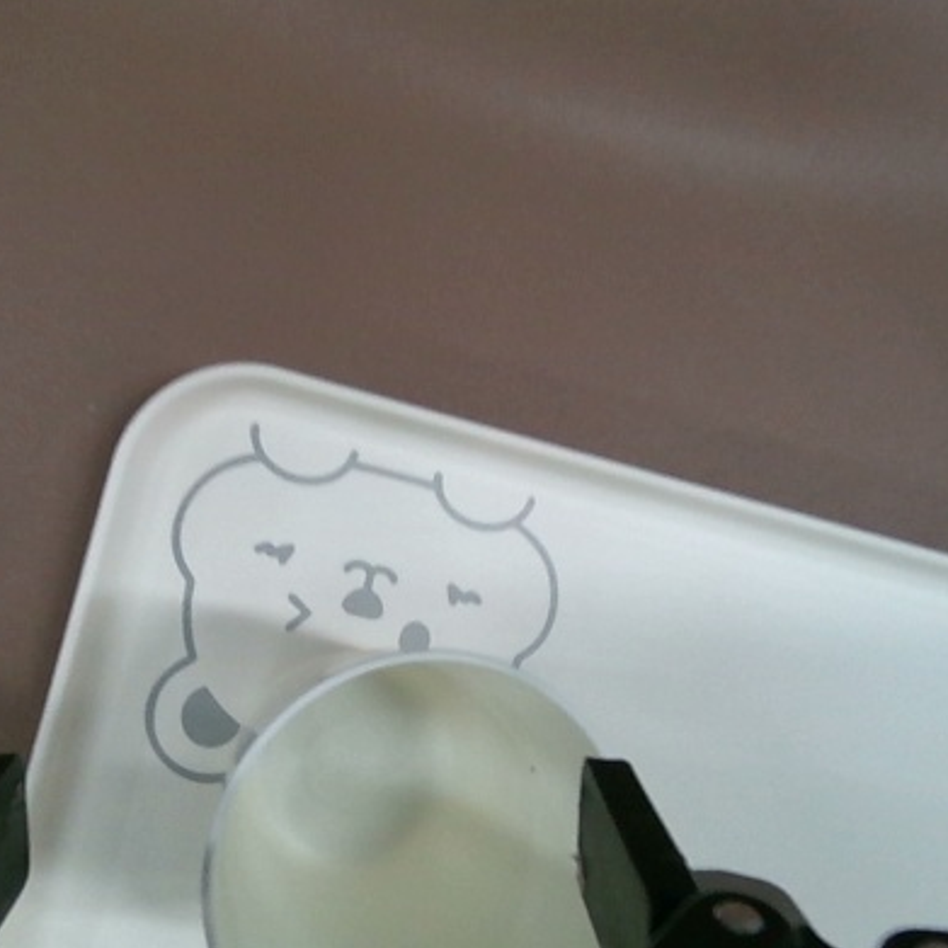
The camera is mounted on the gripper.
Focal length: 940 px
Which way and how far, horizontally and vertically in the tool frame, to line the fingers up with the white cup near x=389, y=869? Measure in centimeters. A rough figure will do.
right by 2, down by 4
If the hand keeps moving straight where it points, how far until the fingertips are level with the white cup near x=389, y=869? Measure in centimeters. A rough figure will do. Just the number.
6
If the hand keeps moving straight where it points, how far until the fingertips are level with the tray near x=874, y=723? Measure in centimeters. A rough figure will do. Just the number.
10
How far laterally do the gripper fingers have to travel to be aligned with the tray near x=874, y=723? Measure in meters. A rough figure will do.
right by 0.16
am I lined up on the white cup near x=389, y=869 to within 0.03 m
no
